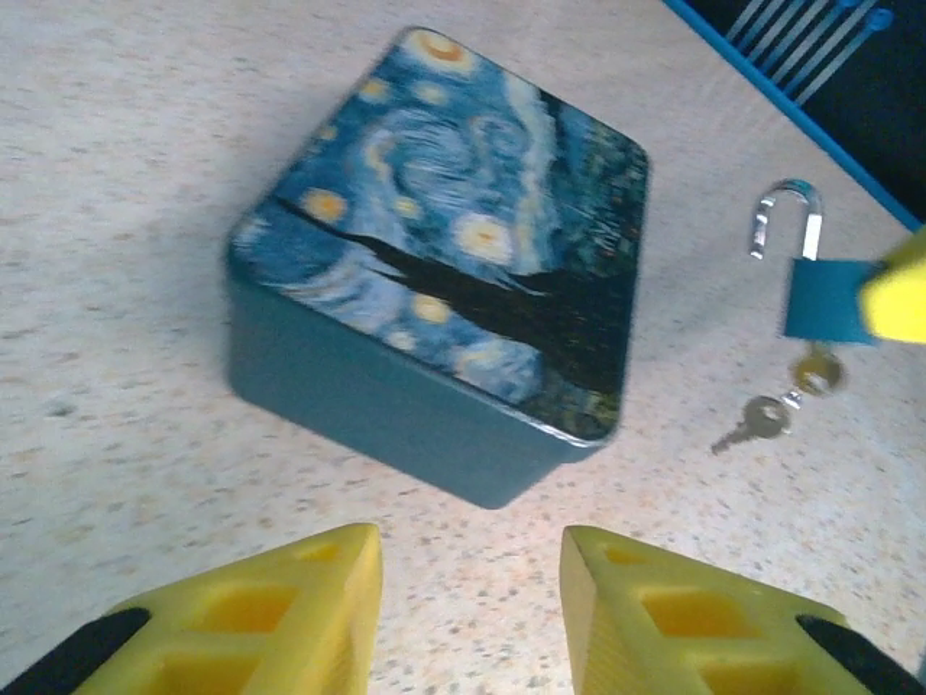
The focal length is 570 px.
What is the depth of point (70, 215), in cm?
22.7
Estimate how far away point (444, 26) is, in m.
0.413
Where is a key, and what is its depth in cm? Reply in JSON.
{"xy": [818, 369], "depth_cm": 17.0}
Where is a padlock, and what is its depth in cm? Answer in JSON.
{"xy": [825, 310], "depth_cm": 16.2}
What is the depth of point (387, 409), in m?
0.182
